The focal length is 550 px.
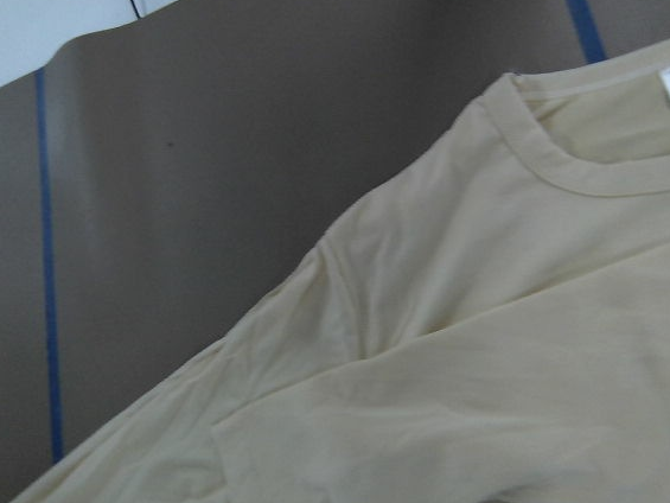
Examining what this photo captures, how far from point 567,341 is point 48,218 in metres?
0.380

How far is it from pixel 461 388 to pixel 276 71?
23.8 cm

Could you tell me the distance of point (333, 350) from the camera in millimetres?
326

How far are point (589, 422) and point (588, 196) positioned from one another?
0.115 meters

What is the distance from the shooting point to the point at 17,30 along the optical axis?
0.636 meters

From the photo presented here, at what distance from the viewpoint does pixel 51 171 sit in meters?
0.435

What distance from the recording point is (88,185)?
41.8cm

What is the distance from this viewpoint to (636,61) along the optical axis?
29.2cm

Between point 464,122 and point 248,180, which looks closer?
point 464,122

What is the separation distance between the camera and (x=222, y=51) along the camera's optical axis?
0.394 metres

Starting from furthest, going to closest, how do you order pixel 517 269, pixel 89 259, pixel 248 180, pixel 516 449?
pixel 89 259 > pixel 248 180 > pixel 517 269 > pixel 516 449

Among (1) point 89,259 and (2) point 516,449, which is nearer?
(2) point 516,449

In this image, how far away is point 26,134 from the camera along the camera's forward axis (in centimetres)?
45.3

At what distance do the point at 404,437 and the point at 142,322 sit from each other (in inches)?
7.71

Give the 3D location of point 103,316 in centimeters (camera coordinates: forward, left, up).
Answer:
(39.3, 16.5, -4.6)

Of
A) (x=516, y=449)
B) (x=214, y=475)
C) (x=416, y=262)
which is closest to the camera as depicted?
(x=516, y=449)

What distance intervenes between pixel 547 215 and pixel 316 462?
0.189m

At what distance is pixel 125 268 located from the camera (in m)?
0.393

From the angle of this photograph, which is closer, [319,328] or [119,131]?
[319,328]

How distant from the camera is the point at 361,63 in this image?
352mm

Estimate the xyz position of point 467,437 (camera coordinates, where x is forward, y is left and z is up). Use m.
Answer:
(0.287, -0.069, -0.097)

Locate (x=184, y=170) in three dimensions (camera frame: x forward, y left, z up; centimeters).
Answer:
(38.8, 10.7, 5.8)

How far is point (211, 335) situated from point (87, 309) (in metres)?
0.108
